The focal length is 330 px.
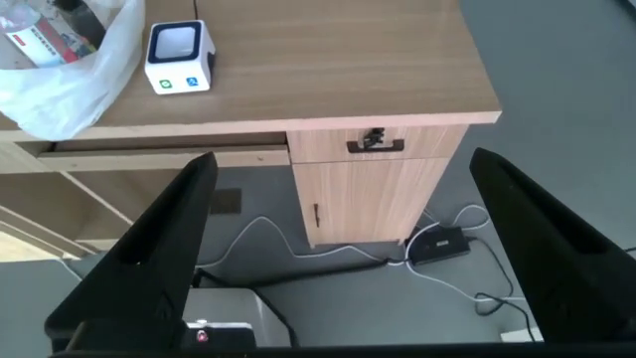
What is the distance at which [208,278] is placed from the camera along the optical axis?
1.043 meters

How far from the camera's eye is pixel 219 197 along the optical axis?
1.133m

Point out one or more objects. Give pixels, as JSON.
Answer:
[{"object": "cupboard door", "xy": [363, 189]}]

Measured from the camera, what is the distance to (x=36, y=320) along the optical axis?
2.983 ft

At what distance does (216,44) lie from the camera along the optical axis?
1.848 feet
